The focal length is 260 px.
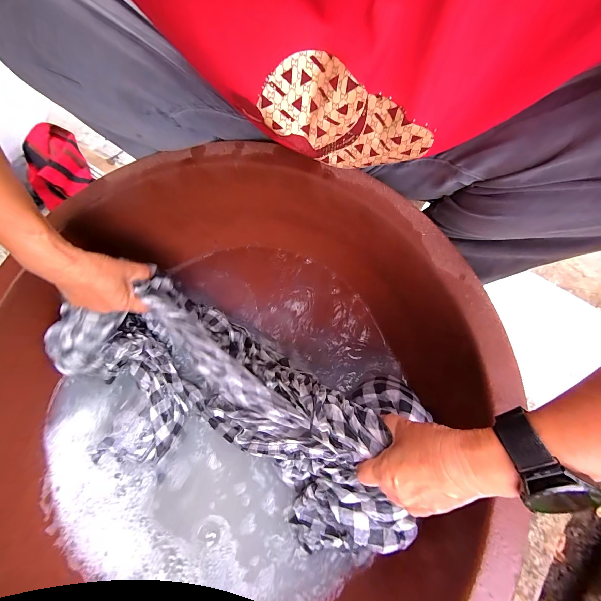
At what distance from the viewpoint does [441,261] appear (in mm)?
297

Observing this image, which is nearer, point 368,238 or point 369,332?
point 368,238

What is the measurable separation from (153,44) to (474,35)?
28.6 centimetres

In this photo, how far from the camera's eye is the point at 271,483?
0.38 m

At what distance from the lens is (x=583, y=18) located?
11.0 cm

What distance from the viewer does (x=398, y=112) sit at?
6.90 inches

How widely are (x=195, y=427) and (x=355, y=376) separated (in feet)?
0.88

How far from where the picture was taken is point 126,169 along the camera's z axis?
0.37 m

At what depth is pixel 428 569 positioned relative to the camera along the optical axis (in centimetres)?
29.4

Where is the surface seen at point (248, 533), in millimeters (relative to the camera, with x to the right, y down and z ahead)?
(-73, 323, 358)

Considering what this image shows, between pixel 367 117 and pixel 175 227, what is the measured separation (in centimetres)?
37.6

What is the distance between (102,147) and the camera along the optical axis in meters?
0.70

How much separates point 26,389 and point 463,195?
0.65m

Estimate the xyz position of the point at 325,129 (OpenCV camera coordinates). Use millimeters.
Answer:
(19, -133, 199)

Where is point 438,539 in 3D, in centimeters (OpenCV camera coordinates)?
(16.3, 28.4, 30.5)

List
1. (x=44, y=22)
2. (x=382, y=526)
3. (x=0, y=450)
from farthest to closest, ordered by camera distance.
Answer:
1. (x=0, y=450)
2. (x=382, y=526)
3. (x=44, y=22)

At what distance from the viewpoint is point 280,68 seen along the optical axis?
17.6 centimetres

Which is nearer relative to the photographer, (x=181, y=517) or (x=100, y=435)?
(x=181, y=517)

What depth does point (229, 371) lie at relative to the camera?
0.35 m

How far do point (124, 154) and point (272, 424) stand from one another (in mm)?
796

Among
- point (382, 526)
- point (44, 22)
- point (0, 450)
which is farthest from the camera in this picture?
point (0, 450)

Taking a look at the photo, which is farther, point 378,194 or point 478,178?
point 378,194

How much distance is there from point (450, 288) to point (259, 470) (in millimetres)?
366
